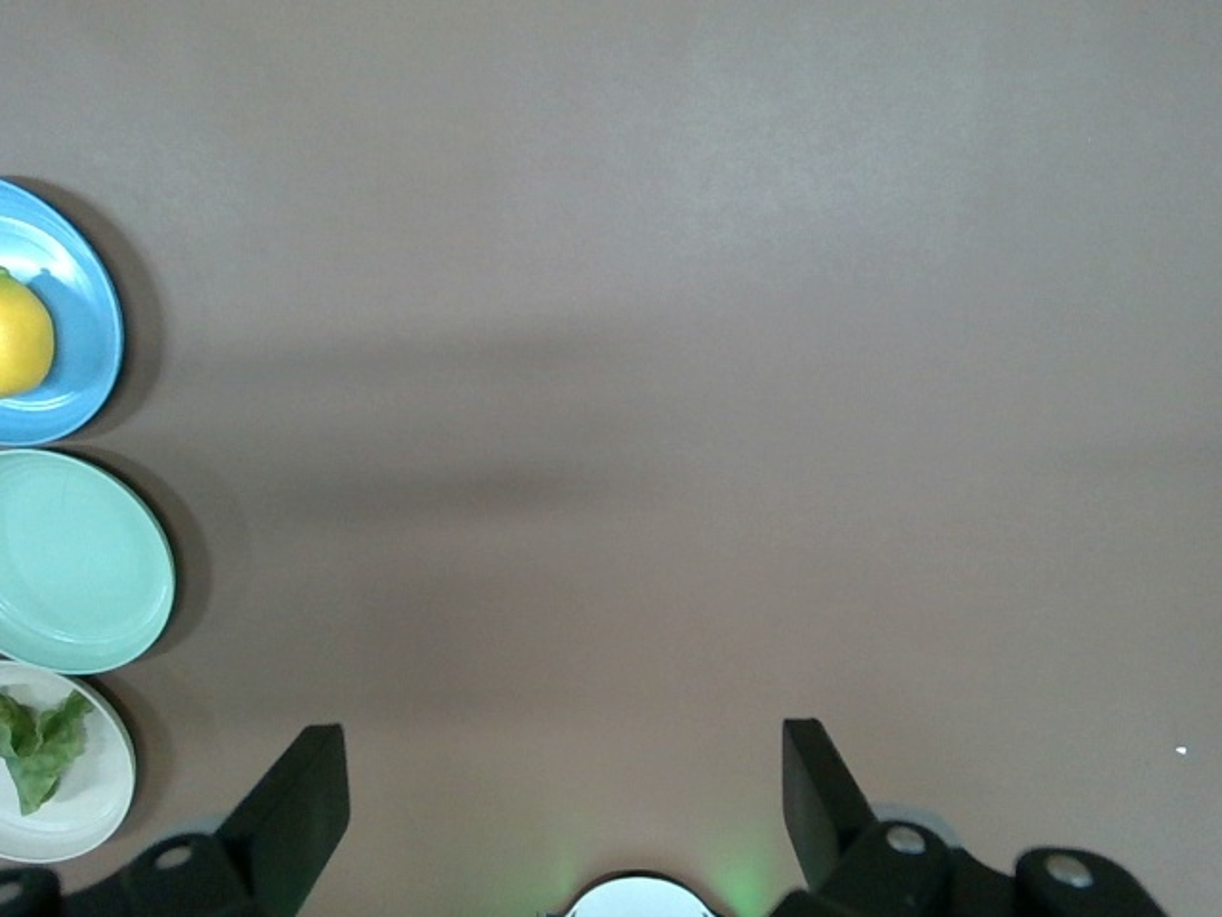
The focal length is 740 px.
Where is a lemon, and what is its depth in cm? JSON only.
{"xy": [21, 337], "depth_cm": 51.1}
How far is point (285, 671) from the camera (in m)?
0.64
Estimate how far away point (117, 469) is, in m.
0.59
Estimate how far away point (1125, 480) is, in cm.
56.4
